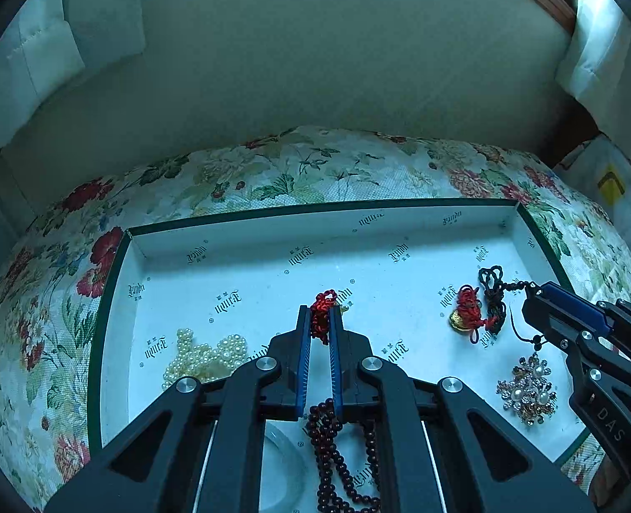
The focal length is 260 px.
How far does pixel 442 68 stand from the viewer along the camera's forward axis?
11.43 inches

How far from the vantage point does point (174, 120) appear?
281mm

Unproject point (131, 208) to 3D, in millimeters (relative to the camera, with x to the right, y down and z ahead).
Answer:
(-211, -53, 235)

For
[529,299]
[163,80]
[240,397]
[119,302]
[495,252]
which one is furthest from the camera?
[163,80]

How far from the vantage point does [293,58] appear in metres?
0.26

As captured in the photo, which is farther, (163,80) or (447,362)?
(163,80)

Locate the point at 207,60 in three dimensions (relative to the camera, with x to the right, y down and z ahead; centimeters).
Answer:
(-14.0, -24.9, 23.5)

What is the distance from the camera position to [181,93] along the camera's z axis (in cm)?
25.7

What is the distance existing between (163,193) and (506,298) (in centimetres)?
34.8

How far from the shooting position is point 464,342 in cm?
14.1

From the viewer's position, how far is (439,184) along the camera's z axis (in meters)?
0.26

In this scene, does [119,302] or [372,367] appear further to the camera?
[119,302]

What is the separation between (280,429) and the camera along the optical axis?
113 mm

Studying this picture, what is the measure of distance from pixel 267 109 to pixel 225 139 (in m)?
0.07

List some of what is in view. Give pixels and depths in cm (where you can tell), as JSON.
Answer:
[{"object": "pale translucent bangle", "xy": [286, 453]}, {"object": "floral cushion", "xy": [278, 169], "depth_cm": 24.2}, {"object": "gold ornament", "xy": [466, 315], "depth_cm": 14.0}, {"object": "black knotted cord", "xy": [493, 290]}, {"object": "red knotted cord", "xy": [322, 315]}, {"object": "white box", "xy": [123, 328], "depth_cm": 12.9}]

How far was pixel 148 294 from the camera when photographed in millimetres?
156

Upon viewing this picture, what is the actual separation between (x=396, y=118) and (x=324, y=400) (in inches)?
15.80
